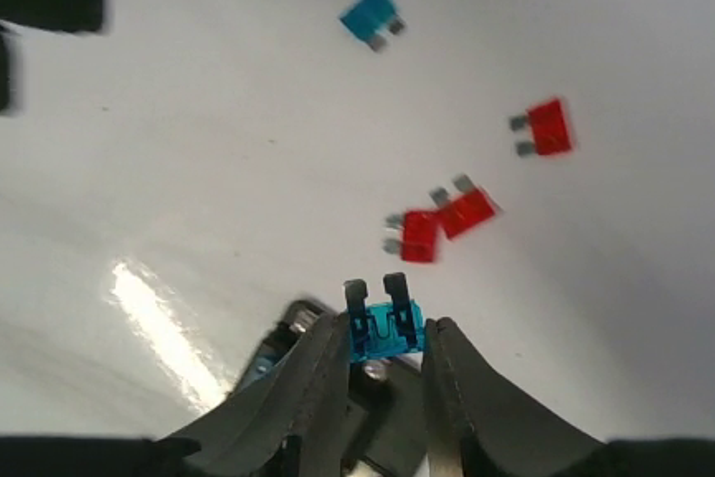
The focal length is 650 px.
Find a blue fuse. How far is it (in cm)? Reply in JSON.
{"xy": [372, 15], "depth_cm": 23.9}
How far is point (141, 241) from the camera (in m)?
0.256
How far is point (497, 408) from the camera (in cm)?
9.0
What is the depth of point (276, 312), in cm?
24.4
